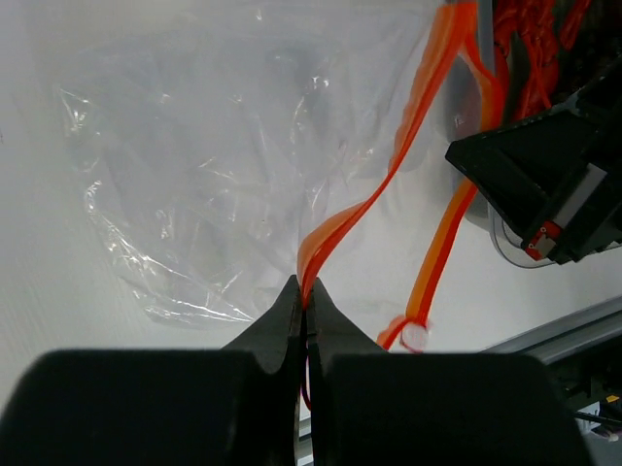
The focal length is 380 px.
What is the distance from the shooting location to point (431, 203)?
0.363 metres

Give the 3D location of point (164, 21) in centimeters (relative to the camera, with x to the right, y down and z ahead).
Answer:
(-11.0, -16.1, 28.0)

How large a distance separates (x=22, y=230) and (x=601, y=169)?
36.1 cm

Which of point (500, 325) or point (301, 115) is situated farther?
point (500, 325)

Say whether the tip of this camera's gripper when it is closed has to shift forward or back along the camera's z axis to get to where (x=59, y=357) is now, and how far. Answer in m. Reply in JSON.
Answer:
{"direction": "back", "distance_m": 0.115}

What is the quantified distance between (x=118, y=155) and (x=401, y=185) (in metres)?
0.242

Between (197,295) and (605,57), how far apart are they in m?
0.407

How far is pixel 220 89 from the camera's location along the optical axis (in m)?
0.299

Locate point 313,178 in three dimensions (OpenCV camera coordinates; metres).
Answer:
(0.001, -0.051, 0.331)

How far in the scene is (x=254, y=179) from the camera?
319 millimetres

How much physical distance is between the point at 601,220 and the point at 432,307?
0.813 feet

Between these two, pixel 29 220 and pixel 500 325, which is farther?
pixel 500 325

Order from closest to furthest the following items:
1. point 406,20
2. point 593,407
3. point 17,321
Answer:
point 17,321 → point 406,20 → point 593,407

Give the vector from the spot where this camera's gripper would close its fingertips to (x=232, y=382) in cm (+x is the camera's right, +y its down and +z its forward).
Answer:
(-0.5, -0.7, -11.7)

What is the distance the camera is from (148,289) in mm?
315

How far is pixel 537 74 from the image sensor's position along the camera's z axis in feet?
1.066

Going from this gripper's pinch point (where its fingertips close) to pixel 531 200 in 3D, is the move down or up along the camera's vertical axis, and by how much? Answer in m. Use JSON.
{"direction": "up", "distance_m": 0.038}

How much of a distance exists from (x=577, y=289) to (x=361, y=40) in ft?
1.199

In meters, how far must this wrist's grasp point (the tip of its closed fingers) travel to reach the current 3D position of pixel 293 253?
0.191

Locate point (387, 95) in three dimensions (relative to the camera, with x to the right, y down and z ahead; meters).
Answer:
(0.066, -0.124, 0.332)

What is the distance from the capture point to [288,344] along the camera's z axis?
0.083 m

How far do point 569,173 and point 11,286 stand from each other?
1.218 ft

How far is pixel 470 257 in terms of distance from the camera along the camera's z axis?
387 millimetres

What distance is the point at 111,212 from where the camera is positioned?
0.972 feet

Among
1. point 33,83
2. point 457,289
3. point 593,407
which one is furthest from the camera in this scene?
point 593,407

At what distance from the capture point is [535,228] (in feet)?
0.581
